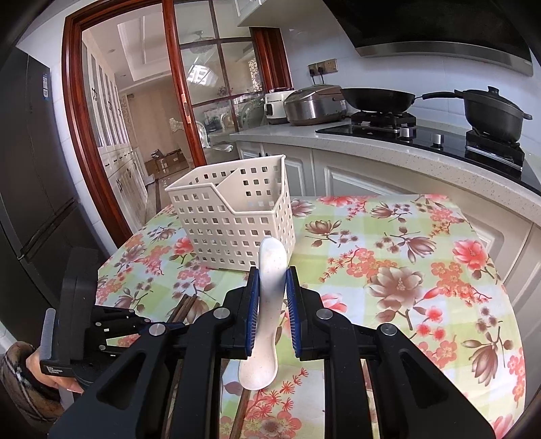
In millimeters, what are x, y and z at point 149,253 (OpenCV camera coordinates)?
(-271, 67, 403)

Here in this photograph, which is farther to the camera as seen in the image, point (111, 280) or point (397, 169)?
point (397, 169)

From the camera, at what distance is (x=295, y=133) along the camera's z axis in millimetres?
783

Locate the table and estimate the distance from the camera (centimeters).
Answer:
(406, 270), 24.4 centimeters

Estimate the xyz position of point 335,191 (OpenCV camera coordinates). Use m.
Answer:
(0.227, -0.114, 0.712)

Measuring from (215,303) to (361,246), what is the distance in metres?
0.235

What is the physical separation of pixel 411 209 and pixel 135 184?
9.873ft

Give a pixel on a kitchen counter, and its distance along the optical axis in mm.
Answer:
[372, 142], 498 mm

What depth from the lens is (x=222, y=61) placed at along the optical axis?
1180 mm

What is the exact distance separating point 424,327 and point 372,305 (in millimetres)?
75

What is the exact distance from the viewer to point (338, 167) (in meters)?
0.649

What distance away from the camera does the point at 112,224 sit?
1134mm

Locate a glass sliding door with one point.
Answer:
(204, 70)

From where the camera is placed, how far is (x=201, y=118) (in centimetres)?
128.9

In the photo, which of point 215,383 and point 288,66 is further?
point 288,66

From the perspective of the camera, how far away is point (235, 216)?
0.807 feet

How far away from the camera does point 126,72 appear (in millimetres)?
2377

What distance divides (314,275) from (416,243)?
17.8 centimetres

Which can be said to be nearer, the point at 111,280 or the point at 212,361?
the point at 212,361

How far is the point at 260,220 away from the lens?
0.239 meters
